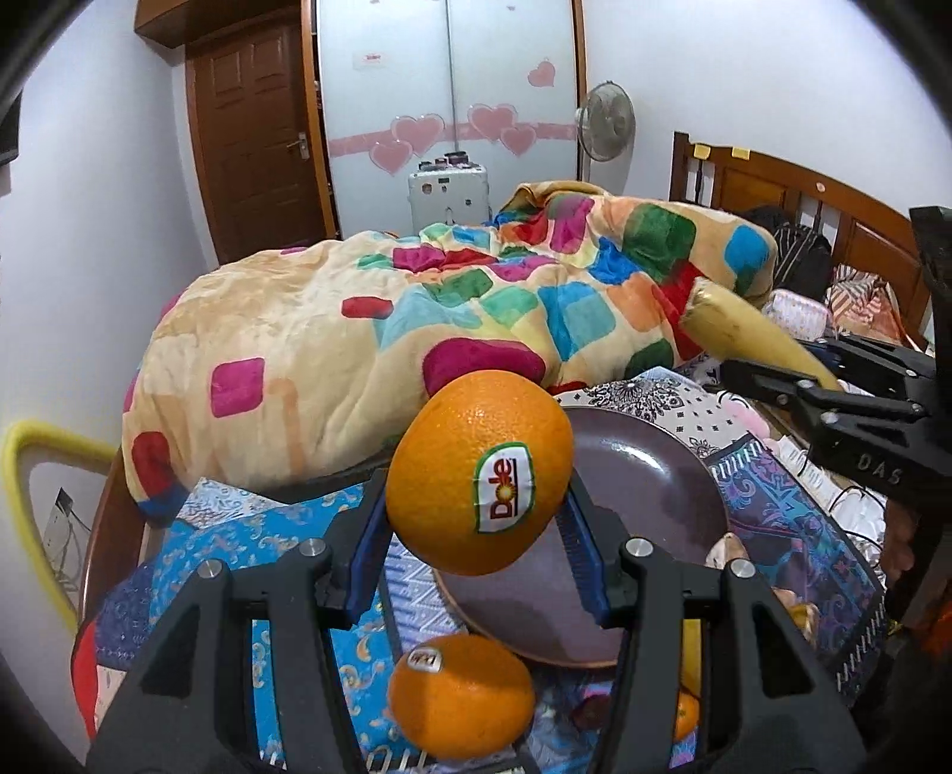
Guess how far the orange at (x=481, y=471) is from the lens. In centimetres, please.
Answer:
Around 8.3 cm
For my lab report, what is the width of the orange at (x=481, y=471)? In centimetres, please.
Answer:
Around 4.4 cm
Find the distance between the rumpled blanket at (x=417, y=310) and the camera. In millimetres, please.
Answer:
Around 481 mm
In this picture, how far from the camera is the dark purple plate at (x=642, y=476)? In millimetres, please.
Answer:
Around 236 mm
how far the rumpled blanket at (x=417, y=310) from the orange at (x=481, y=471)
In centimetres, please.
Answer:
Around 42.3 cm
